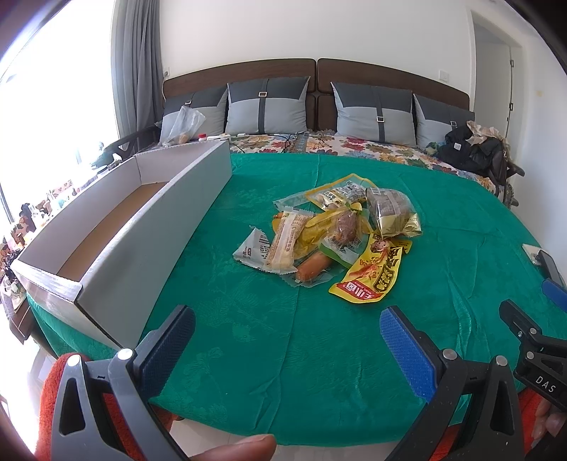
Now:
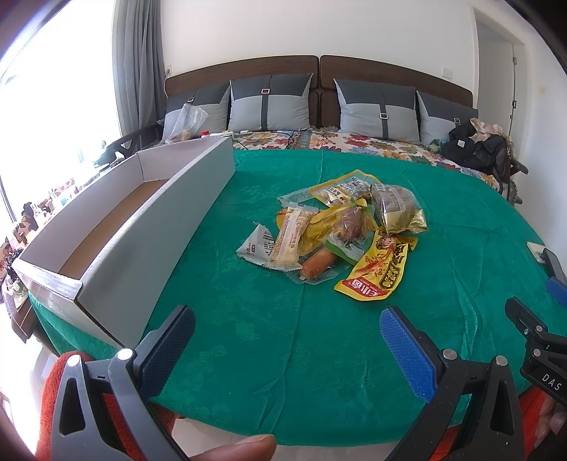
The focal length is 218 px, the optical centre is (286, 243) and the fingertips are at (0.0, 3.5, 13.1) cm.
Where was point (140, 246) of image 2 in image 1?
[138, 249]
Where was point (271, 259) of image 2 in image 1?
[267, 263]
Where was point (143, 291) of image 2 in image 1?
[142, 293]
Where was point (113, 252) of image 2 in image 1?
[113, 255]
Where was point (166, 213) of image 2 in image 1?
[164, 217]
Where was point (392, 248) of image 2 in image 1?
[386, 251]
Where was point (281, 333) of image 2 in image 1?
[276, 336]
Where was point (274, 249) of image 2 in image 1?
[270, 252]
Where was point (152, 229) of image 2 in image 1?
[151, 232]
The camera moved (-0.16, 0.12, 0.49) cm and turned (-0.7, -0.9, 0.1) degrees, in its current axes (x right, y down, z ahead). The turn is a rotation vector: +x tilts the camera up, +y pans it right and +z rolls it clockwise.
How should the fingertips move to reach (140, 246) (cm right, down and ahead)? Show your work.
Match in image 1: (138, 249)
Lens distortion: too large to triangulate
Depth by eye ≈ 19.8 cm
Right of the camera ≈ -15.9 cm
Down from the camera ≈ 0.4 cm
Offset = (right, down, depth) - fingertips = (-15.9, 0.4, 19.8) - (0.0, 3.5, 13.1) = (-15.9, -3.1, 6.7) cm
Between the fingers? no
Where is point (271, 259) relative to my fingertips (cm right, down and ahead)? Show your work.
Match in image 1: (267, 263)
Lens distortion: small
Without the rotation = (267, 263) rotated by (0.7, 0.9, -0.1) degrees = (270, 260)
Shift in x = 270 - 271 = -1 px, too small to triangulate
Depth by eye ≈ 26.5 cm
Right of the camera = (x - centre x) · depth / focal length = (271 - 286) · 26.5 / 218 = -1.8 cm
Down from the camera = (y - centre y) · depth / focal length = (259 - 243) · 26.5 / 218 = 1.9 cm
Offset = (right, down, depth) - fingertips = (-1.8, 1.9, 26.5) - (0.0, 3.5, 13.1) = (-1.8, -1.6, 13.4) cm
Between the fingers? no
